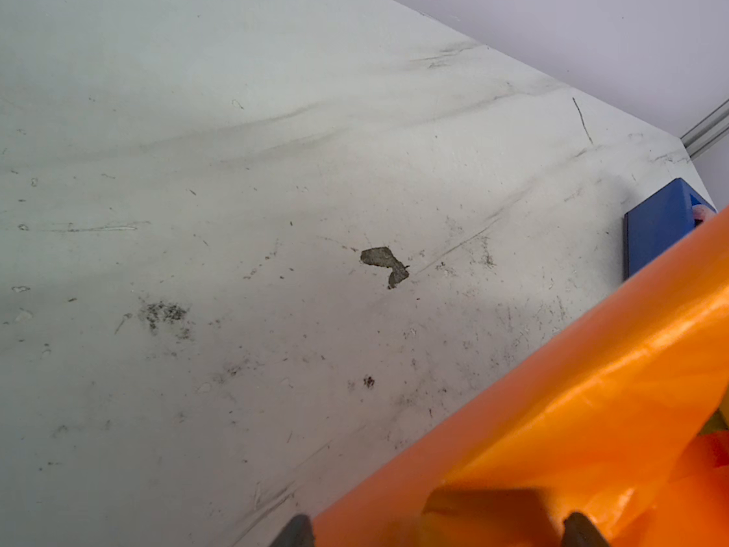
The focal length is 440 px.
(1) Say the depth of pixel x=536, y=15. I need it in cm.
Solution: 47.0 centimetres
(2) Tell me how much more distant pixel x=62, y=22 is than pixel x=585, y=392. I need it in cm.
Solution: 19.0 centimetres
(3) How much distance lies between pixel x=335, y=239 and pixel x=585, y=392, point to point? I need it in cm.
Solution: 20.5 centimetres
